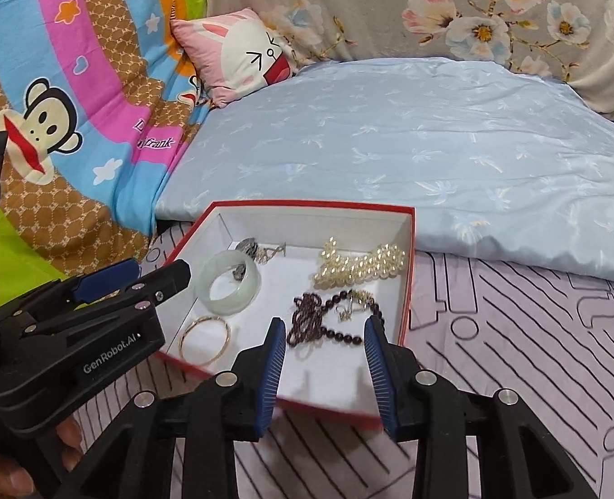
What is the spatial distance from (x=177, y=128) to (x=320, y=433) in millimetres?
596

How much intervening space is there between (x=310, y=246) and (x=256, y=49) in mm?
763

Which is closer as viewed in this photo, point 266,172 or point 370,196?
point 370,196

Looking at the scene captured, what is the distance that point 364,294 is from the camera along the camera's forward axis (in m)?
0.253

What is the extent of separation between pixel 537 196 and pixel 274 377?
1.160 feet

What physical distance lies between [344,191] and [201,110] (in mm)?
581

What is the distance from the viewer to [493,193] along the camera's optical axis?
0.877 ft

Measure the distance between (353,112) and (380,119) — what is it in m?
0.068

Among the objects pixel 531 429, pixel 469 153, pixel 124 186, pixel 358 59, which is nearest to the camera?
pixel 531 429

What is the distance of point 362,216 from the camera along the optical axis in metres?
0.263

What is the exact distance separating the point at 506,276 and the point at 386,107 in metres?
0.409

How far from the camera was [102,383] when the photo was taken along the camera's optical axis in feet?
0.248

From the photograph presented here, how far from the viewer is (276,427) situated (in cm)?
18.7

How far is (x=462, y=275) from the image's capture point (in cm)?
24.6

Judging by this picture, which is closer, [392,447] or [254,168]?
[392,447]

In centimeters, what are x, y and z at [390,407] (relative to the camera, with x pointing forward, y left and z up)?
(7.0, -2.4, -4.6)

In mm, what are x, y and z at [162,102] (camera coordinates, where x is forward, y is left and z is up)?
(571, 369, 373)

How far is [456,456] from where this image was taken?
4.3 cm

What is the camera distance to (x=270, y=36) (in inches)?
30.05

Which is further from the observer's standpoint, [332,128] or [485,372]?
[332,128]

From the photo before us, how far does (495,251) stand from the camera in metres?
0.232

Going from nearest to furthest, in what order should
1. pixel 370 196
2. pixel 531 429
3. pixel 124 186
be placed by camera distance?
pixel 531 429 → pixel 370 196 → pixel 124 186

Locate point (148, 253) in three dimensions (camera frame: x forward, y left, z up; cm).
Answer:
(37.3, 23.8, -0.5)
